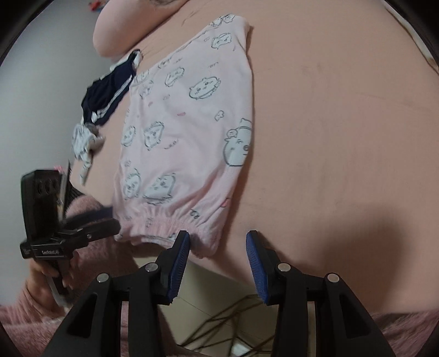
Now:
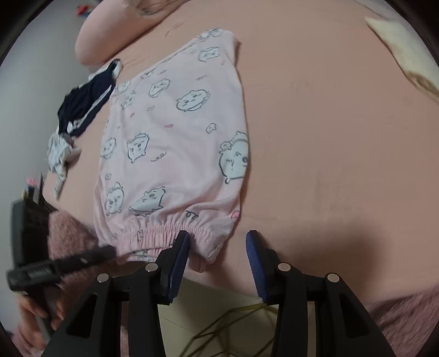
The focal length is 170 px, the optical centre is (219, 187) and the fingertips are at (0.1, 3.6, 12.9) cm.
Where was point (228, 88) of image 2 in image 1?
[238, 75]
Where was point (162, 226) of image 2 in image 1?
[167, 218]
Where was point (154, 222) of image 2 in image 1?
[162, 213]
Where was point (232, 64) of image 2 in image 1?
[243, 49]
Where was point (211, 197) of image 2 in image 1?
[214, 186]
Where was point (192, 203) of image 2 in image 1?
[196, 193]
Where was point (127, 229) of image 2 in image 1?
[140, 214]
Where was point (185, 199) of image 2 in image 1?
[190, 190]
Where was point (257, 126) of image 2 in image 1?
[263, 112]
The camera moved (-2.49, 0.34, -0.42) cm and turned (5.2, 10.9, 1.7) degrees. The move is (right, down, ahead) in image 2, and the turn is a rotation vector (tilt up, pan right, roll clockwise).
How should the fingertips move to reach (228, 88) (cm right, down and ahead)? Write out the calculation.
Match in image 1: (238, 75)
Lens distortion: significant, but it mostly cancels in the depth
Without the rotation = (238, 75) rotated by (-5.2, -10.9, -1.7) degrees = (202, 96)
Shift in x = 202 - 228 = -26 px
Pixels from centre = 202 - 219 = -17 px
Depth = (focal length * move right - pixels from centre * move ahead) / shift = (170 * (-2.49) - (-17) * (-0.42)) / (-26) = (-423.3 - 7.14) / (-26) = -430.44 / (-26) = 16.6 cm
Right of the camera: about 1.0 cm
Down from the camera: about -11.0 cm
Offset = (right, down, depth) - fingertips = (1.0, -11.0, 16.6) - (0.1, 3.6, 12.9) = (0.9, -14.6, 3.7) cm
Is that point where the fingertips would close? no
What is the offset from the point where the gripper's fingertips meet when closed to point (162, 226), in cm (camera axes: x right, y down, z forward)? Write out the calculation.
Match in image 1: (167, 218)
Lens distortion: small
Without the rotation = (167, 218) rotated by (-5.2, -10.9, -1.7) degrees = (129, 240)
Shift in x = 129 - 162 = -33 px
Pixels from centre = 129 - 219 = -90 px
Depth = (focal length * move right - pixels from centre * move ahead) / shift = (170 * (-2.49) - (-90) * (-0.42)) / (-33) = (-423.3 - 37.8) / (-33) = -461.1 / (-33) = 14.0 cm
Right of the camera: about -5.0 cm
Down from the camera: about 3.4 cm
Offset = (right, down, depth) - fingertips = (-5.0, 3.4, 14.0) - (0.1, 3.6, 12.9) = (-5.1, -0.2, 1.1) cm
Is that point where the fingertips would close? no
